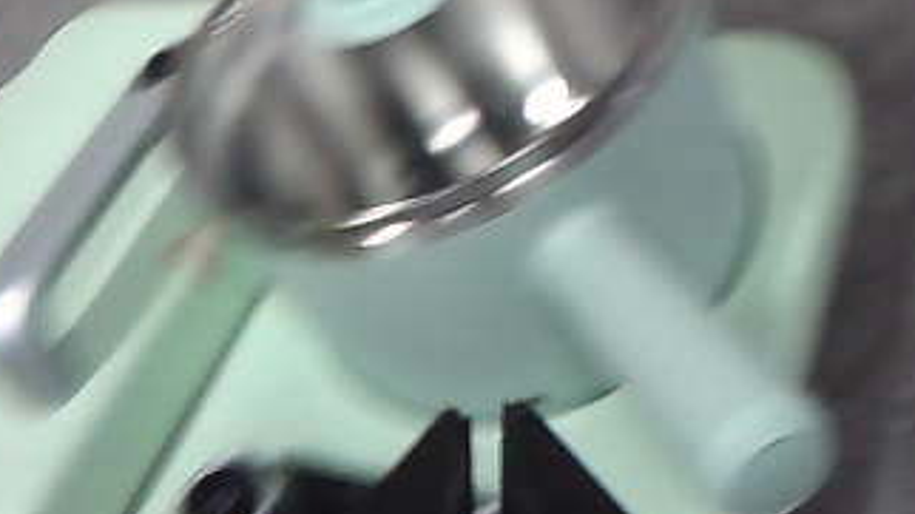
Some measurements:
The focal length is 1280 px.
- tool tip to the steamer seen at [487, 276]: 19.7 centimeters
